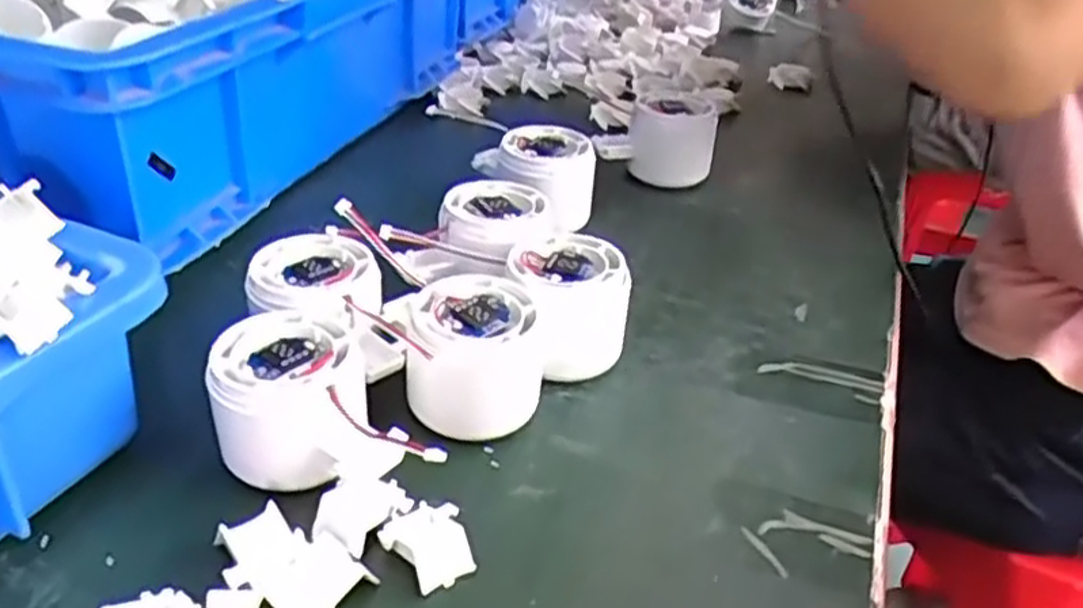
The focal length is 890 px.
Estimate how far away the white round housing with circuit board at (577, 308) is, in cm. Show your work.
Endpoints: (569, 233), (569, 382)
Physical size ≈ 7.0 cm
Size in pixels = 382 - 233 = 149 px
Distance from the camera = focal length × physical size / size in pixels = 890 × 7.0 / 149 = 41.8 cm
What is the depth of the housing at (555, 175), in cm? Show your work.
Endpoints: (561, 126), (561, 229)
Physical size ≈ 6.2 cm
Size in pixels = 229 - 126 = 103 px
Distance from the camera = focal length × physical size / size in pixels = 890 × 6.2 / 103 = 53.6 cm
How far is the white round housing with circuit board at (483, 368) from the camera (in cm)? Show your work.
Endpoints: (474, 274), (474, 441)
Physical size ≈ 7.2 cm
Size in pixels = 441 - 274 = 167 px
Distance from the camera = focal length × physical size / size in pixels = 890 × 7.2 / 167 = 38.4 cm
